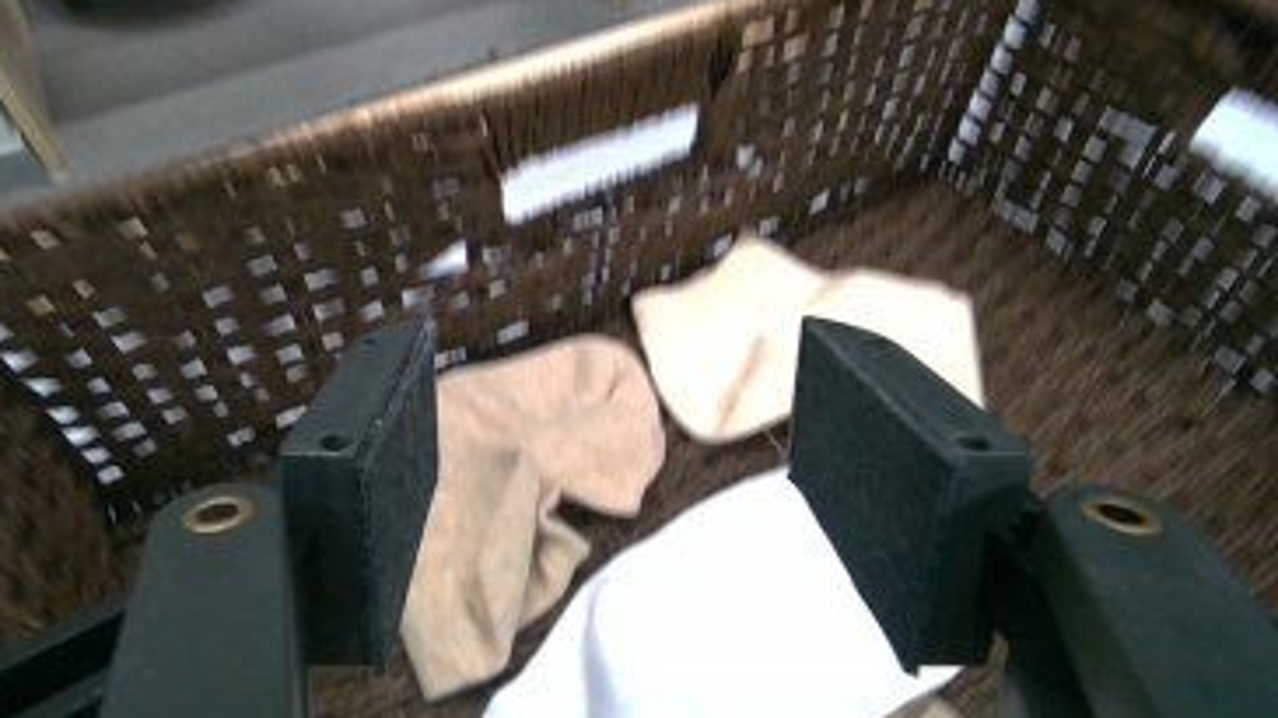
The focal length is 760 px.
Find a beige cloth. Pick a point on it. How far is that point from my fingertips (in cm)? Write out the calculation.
Where the fingertips would meet: at (601, 383), depth ~ 11.4 cm
Beige cloth: at (719, 320), depth ~ 28.7 cm
Forward = object depth - fingertip depth = 28.7 - 11.4 = 17.3 cm
Right of the fingertips ~ 5.9 cm
Down from the fingertips ~ -1.2 cm
Distance = sqrt(forward**2 + right**2 + down**2) = sqrt(17.3**2 + 5.9**2 + (-1.2)**2) = 18.3 cm
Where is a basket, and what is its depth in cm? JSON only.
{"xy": [954, 89], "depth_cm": 31.4}
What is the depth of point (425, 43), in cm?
156.6
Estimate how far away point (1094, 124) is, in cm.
28.4
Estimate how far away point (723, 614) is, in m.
0.202
